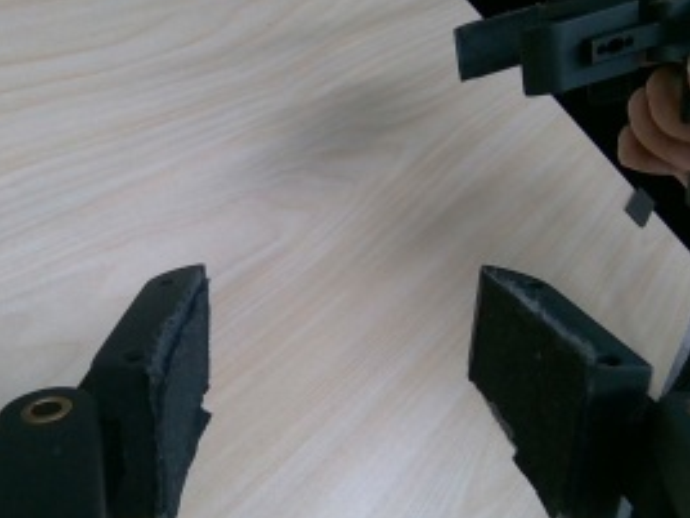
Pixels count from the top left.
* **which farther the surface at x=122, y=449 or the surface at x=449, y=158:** The surface at x=449, y=158.
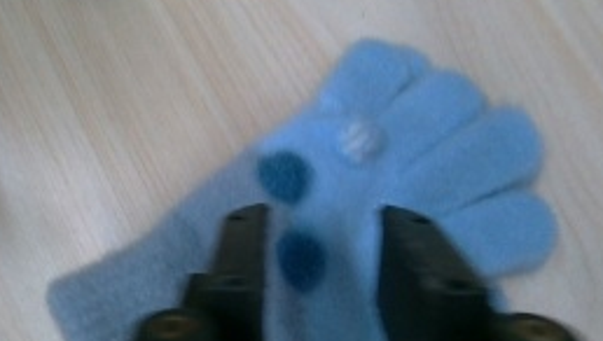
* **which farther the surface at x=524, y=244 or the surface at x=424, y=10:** The surface at x=424, y=10.
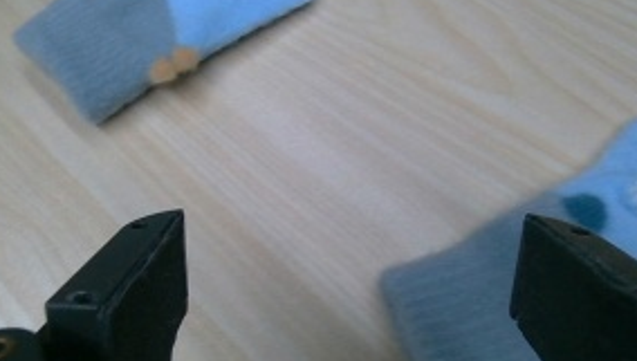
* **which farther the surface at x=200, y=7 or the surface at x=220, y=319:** The surface at x=200, y=7.
